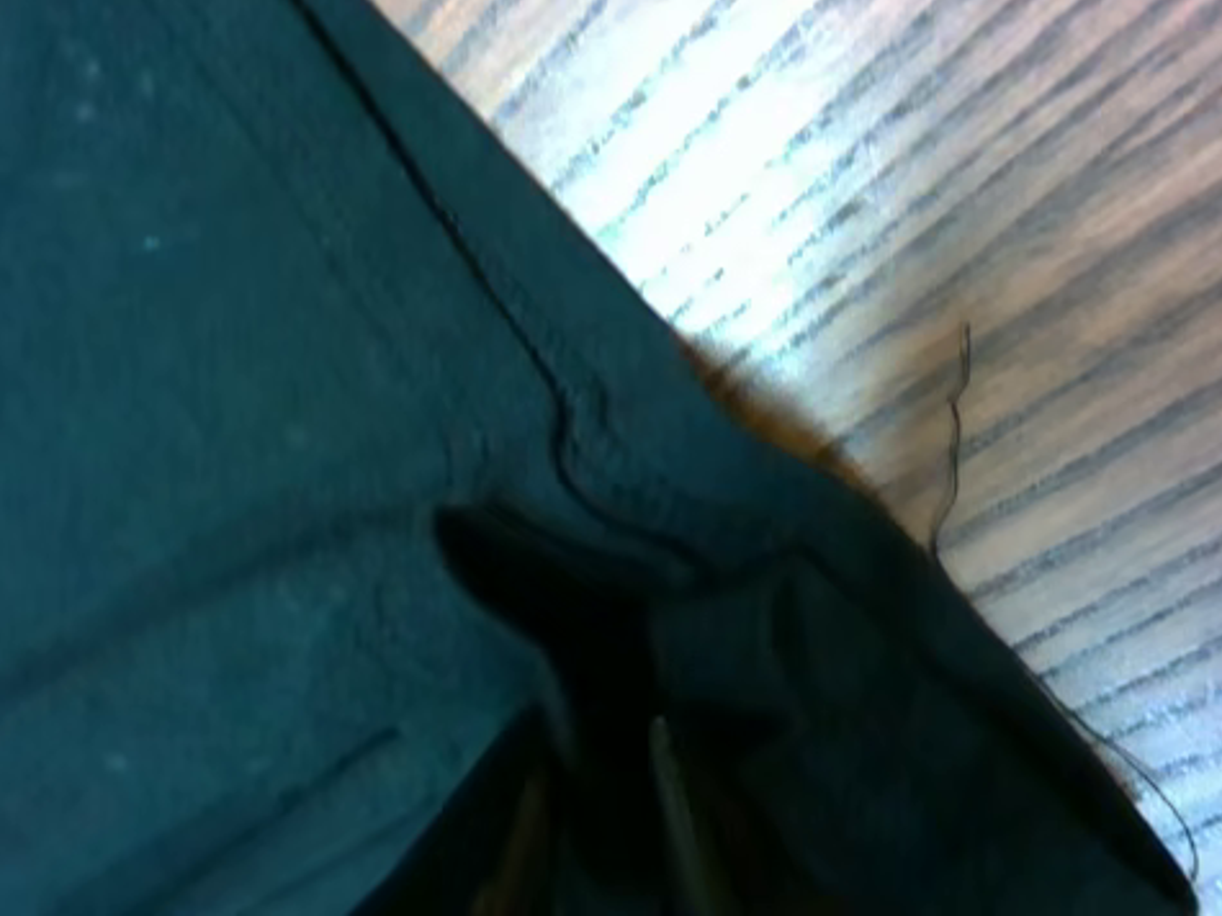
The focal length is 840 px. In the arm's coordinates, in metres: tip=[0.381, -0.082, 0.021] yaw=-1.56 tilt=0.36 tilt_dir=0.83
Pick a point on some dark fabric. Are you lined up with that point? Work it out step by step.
Dark fabric: pixel (209, 325)
Spot straight below the gripper: (645, 666)
Gap right in the picture ≈ -0.072 m
Gap up in the picture ≈ 0.046 m
Picture right, in the arm's axes = (cos(yaw), sin(yaw)) = (cos(-1.56), sin(-1.56)) = (0.011, -1.000)
Picture up, in the arm's axes = (-sin(yaw), cos(yaw)) = (1.000, 0.011)
Move = gap right * picture right + gap up * picture up = -0.072 * (0.011, -1.000) + 0.046 * (1.000, 0.011) = (0.045, 0.073) m
Target = tip + move = (0.381, -0.082) + (0.045, 0.073) = (0.426, -0.009) m
Length of the move = sqrt(0.045^2 + 0.073^2) = 0.086 m
Lined up (within 0.02 m)? 0.086 >= 0.02, so no
